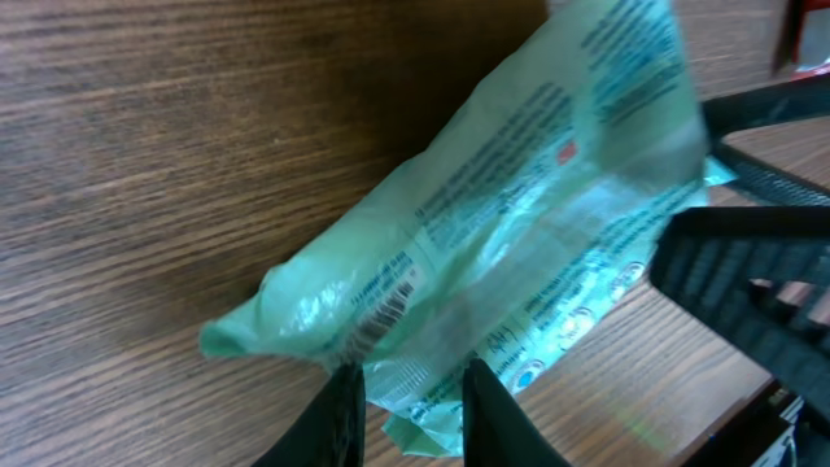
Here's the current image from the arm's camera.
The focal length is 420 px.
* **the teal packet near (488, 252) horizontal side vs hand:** Right
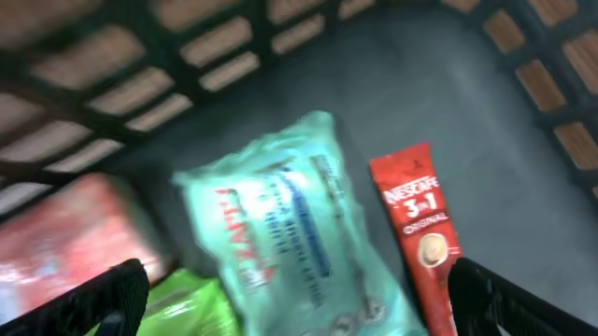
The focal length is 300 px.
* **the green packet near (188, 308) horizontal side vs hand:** Left
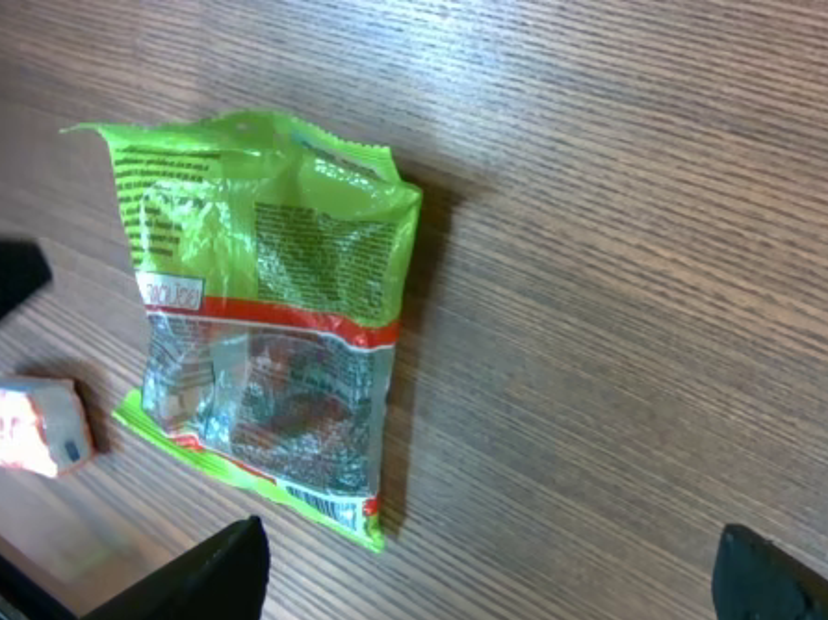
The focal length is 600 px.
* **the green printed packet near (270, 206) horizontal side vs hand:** Left
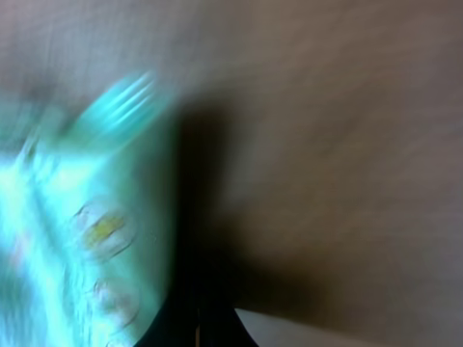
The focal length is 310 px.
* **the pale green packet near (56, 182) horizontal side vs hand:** Left
